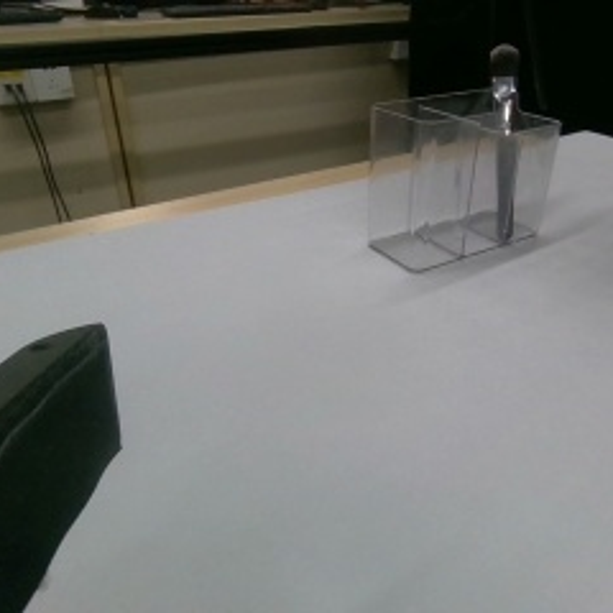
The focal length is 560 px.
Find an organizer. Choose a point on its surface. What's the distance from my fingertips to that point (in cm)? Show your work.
Where the fingertips would meet: pixel (372, 344), depth: about 11.4 cm
Organizer: pixel (435, 192), depth: about 34.8 cm
Forward = object depth - fingertip depth = 34.8 - 11.4 = 23.4 cm
Right of the fingertips: about 5.9 cm
Down from the fingertips: about -7.9 cm
Straight-line distance = sqrt(forward^2 + right^2 + down^2) = sqrt(23.4^2 + 5.9^2 + (-7.9)^2) = 25.4 cm
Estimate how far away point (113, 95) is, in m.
1.382
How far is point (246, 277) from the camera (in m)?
0.370
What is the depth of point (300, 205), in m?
0.477
